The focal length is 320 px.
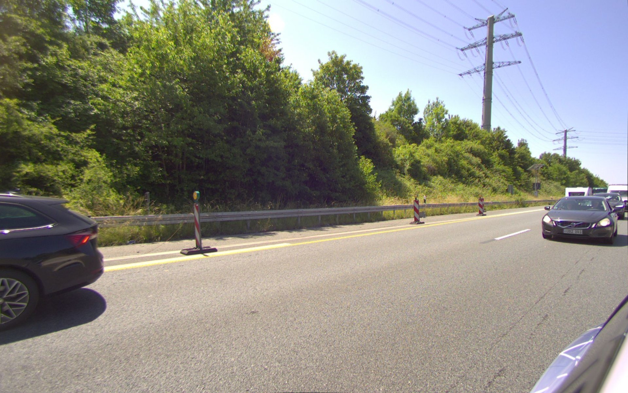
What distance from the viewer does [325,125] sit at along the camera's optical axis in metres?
18.2

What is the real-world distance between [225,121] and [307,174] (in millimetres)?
6952

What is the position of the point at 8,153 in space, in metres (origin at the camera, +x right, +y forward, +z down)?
(-9.64, 10.37, -1.20)

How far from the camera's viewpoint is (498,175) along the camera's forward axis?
45941mm

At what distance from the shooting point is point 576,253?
808 centimetres

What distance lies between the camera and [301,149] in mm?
17629

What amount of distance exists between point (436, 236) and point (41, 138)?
1365cm

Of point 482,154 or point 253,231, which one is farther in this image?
point 482,154

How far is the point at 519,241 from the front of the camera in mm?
10180

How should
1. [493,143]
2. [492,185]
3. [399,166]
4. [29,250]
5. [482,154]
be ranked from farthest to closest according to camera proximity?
[493,143] → [482,154] → [492,185] → [399,166] → [29,250]

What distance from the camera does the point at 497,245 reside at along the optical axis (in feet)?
30.9

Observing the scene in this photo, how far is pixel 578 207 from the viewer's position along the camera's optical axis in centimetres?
1200

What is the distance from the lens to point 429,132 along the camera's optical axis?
47.3 metres

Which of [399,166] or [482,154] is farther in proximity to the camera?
[482,154]

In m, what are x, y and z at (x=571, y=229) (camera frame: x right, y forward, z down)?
(8.21, 10.16, 1.10)

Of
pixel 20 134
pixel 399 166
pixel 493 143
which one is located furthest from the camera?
pixel 493 143

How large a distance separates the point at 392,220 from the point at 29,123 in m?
16.0

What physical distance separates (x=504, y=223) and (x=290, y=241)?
12.5 meters

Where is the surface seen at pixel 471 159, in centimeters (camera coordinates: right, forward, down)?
(2279, 4586, -445)

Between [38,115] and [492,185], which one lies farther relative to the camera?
[492,185]

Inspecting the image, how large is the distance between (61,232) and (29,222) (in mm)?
324

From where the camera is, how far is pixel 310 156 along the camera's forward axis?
18.1 meters

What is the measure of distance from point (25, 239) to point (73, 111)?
11.2m
